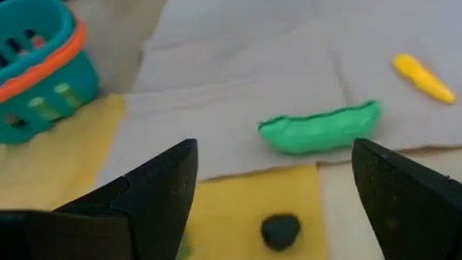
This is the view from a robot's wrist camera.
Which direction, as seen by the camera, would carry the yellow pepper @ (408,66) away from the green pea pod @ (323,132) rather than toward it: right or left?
right
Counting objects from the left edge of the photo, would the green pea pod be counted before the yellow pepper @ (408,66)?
yes
